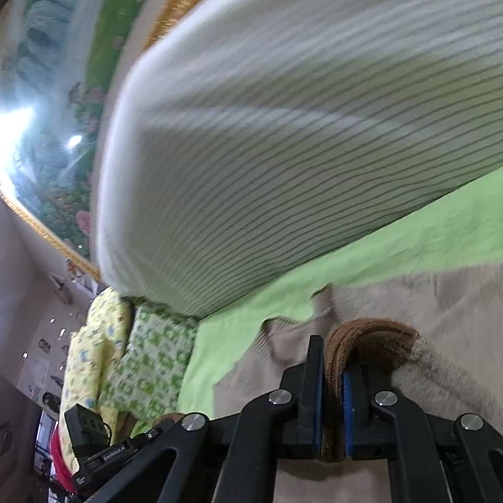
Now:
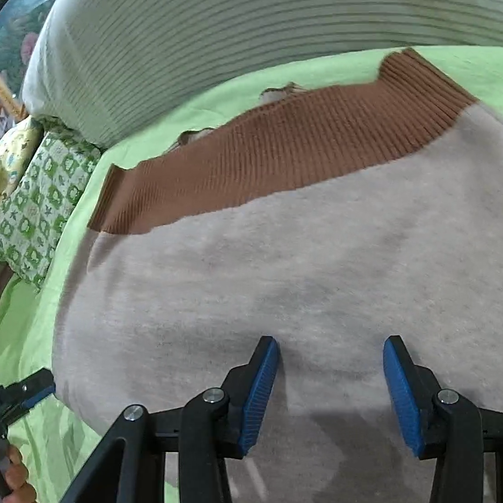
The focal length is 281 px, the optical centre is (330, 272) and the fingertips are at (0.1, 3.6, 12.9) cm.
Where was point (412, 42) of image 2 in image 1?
[407, 208]
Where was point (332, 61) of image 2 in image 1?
[354, 251]
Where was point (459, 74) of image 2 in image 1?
[448, 235]
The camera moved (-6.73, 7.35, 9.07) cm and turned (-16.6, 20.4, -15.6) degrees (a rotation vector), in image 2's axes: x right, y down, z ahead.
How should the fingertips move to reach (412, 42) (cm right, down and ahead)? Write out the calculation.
Same point in image 1: (407, 208)
Lens distortion: too large to triangulate
Depth ~ 18.8 cm
Right of the camera ~ 7.7 cm
Down from the camera ~ -21.6 cm
Offset = (right, down, depth) - fingertips = (7.7, -21.6, 18.8) - (0.1, 3.6, 12.9) = (7.6, -25.2, 5.9) cm
If I closed now, would that point be between the fingertips? no
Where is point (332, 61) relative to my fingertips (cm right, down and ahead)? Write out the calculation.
Same point in image 1: (354, 251)
Lens distortion: too large to triangulate
Depth ~ 21.0 cm
Right of the camera ~ 0.2 cm
Down from the camera ~ -19.9 cm
Offset = (right, down, depth) - fingertips = (0.2, -19.9, 21.0) - (0.1, 3.6, 12.9) = (0.1, -23.5, 8.1) cm
If I closed now, would that point be between the fingertips? no
